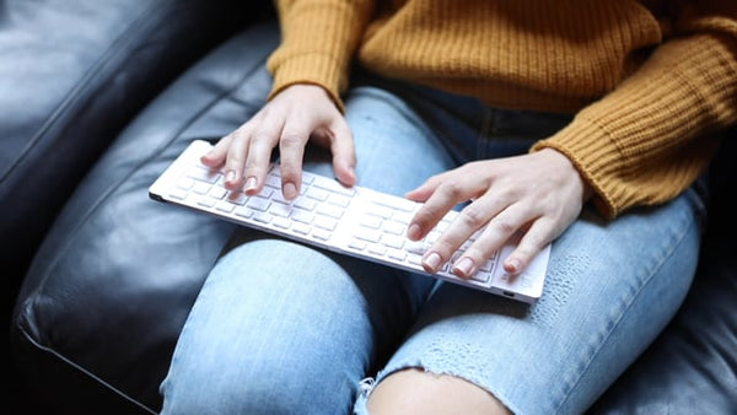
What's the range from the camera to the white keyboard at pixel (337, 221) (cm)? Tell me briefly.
The white keyboard at pixel (337, 221) lies at roughly 71.0cm from the camera.
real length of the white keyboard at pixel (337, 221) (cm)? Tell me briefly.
The overall length of the white keyboard at pixel (337, 221) works out to 27.0cm.
